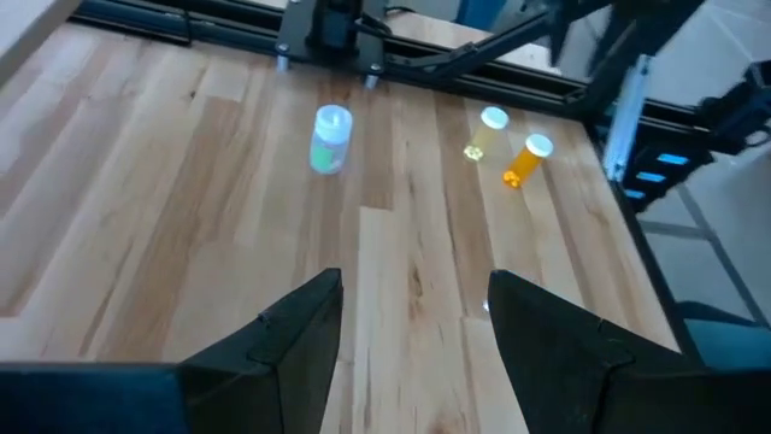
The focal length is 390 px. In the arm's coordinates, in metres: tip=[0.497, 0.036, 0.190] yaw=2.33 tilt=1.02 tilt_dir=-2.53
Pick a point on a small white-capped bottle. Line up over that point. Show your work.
Small white-capped bottle: at (333, 127)
Going straight down, the gripper lands at: (337, 420)
Gap right in the image ≈ -0.030 m
Gap up in the image ≈ 0.216 m
Image right, in the arm's axes = (cos(yaw), sin(yaw)) = (cos(2.33), sin(2.33)) = (-0.688, 0.725)
Image up, in the arm's axes = (-sin(yaw), cos(yaw)) = (-0.725, -0.688)
Move = gap right * image right + gap up * image up = -0.030 * (-0.688, 0.725) + 0.216 * (-0.725, -0.688) = (-0.136, -0.170) m
Goal = tip + move = (0.497, 0.036) + (-0.136, -0.170) = (0.361, -0.134) m
Length of the move = sqrt((-0.136)^2 + (-0.170)^2) = 0.218 m
Already lined up (within 0.02 m)? 0.218 >= 0.02, so no
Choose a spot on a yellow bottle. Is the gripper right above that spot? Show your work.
Yellow bottle: at (539, 146)
Going straight down, the gripper lands at: (337, 420)
Gap right in the image ≈ 0.182 m
Gap up in the image ≈ 0.257 m
Image right, in the arm's axes = (cos(yaw), sin(yaw)) = (cos(2.33), sin(2.33)) = (-0.688, 0.725)
Image up, in the arm's axes = (-sin(yaw), cos(yaw)) = (-0.725, -0.688)
Move = gap right * image right + gap up * image up = 0.182 * (-0.688, 0.725) + 0.257 * (-0.725, -0.688) = (-0.312, -0.045) m
Goal = tip + move = (0.497, 0.036) + (-0.312, -0.045) = (0.185, -0.009) m
Length of the move = sqrt((-0.312)^2 + (-0.045)^2) = 0.315 m
Lined up (within 0.02 m)? 0.315 >= 0.02, so no
